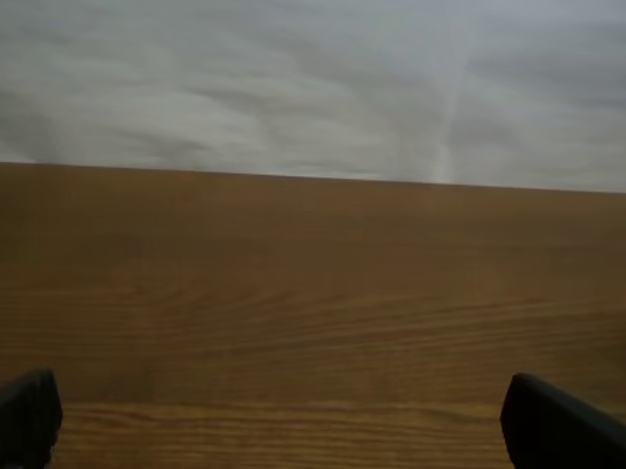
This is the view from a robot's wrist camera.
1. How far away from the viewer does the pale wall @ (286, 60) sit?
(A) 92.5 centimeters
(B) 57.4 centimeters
(B)
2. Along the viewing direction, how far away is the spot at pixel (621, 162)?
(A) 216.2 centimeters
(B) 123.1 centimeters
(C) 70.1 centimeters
(C)
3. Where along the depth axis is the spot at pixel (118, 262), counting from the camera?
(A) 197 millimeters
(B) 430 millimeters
(B)
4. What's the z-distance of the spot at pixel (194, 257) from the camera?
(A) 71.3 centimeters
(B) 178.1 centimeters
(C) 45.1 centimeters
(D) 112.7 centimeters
(C)
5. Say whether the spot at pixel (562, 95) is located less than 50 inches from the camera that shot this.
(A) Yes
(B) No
(A)
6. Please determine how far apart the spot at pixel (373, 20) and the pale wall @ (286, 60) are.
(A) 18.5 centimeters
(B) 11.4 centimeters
(B)
